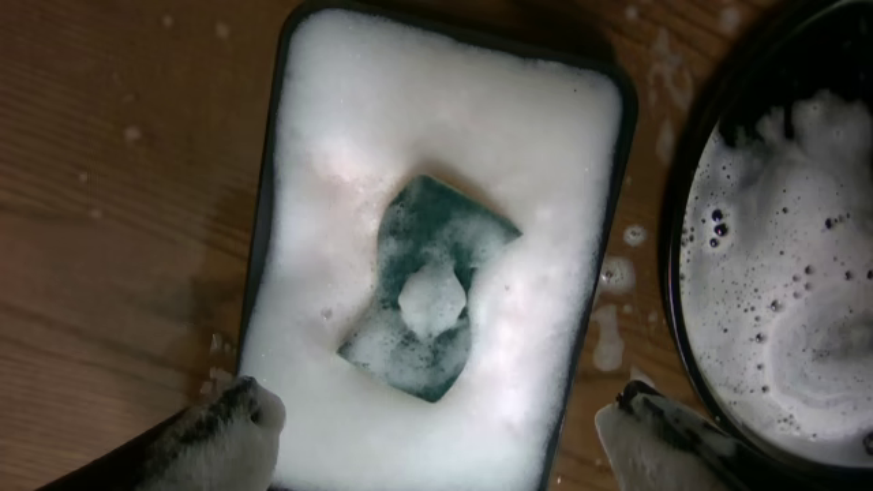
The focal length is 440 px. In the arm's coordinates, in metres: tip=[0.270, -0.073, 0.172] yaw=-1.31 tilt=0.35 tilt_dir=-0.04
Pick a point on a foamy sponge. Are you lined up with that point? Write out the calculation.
Foamy sponge: at (444, 233)
Going straight down, the gripper lands at: (410, 273)
Error right in the picture ~ 0.018 m
Error up in the picture ~ 0.022 m
Picture right, in the arm's axes = (cos(yaw), sin(yaw)) = (cos(-1.31), sin(-1.31)) = (0.258, -0.966)
Picture up, in the arm's axes = (-sin(yaw), cos(yaw)) = (0.966, 0.258)
Move = error right * picture right + error up * picture up = 0.018 * (0.258, -0.966) + 0.022 * (0.966, 0.258) = (0.026, -0.012) m
New position = tip + move = (0.270, -0.073) + (0.026, -0.012) = (0.296, -0.085) m
Distance to move = sqrt(0.026**2 + (-0.012)**2) = 0.029 m
Lined up (within 0.02 m)? 0.029 >= 0.02, so no
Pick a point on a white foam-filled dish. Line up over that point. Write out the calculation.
White foam-filled dish: at (407, 102)
Going straight down, the gripper lands at: (410, 273)
Error right in the picture ~ -0.002 m
Error up in the picture ~ 0.091 m
Picture right, in the arm's axes = (cos(yaw), sin(yaw)) = (cos(-1.31), sin(-1.31)) = (0.258, -0.966)
Picture up, in the arm's axes = (-sin(yaw), cos(yaw)) = (0.966, 0.258)
Move = error right * picture right + error up * picture up = -0.002 * (0.258, -0.966) + 0.091 * (0.966, 0.258) = (0.087, 0.025) m
New position = tip + move = (0.270, -0.073) + (0.087, 0.025) = (0.357, -0.048) m
Distance to move = sqrt(0.087**2 + 0.025**2) = 0.091 m
Lined up before the move (within 0.02 m)? 0.091 >= 0.02, so no
